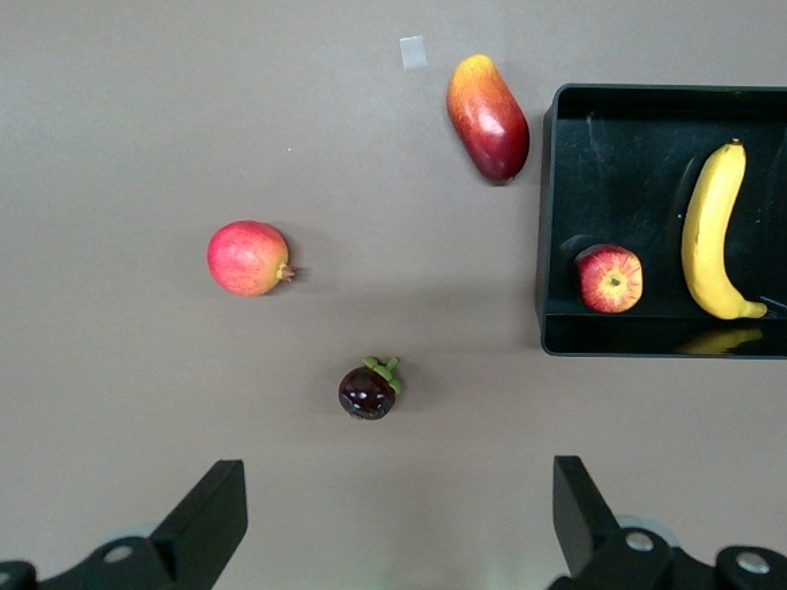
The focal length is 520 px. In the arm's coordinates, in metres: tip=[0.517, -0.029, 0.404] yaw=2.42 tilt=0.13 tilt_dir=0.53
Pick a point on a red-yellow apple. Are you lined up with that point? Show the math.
Red-yellow apple: pixel (609, 267)
Where the gripper would land: (441, 251)
Error right in the image ~ 0.165 m
Error up in the image ~ -0.008 m
Image right, in the arm's axes = (cos(yaw), sin(yaw)) = (cos(2.42), sin(2.42)) = (-0.751, 0.661)
Image up, in the arm's axes = (-sin(yaw), cos(yaw)) = (-0.661, -0.751)
Move = error right * image right + error up * image up = 0.165 * (-0.751, 0.661) + (-0.008) * (-0.661, -0.751) = (-0.119, 0.115) m
Target = tip + move = (0.517, -0.029) + (-0.119, 0.115) = (0.398, 0.086) m
Length of the move = sqrt((-0.119)**2 + 0.115**2) = 0.165 m
Lined up (within 0.02 m)? 0.165 >= 0.02, so no
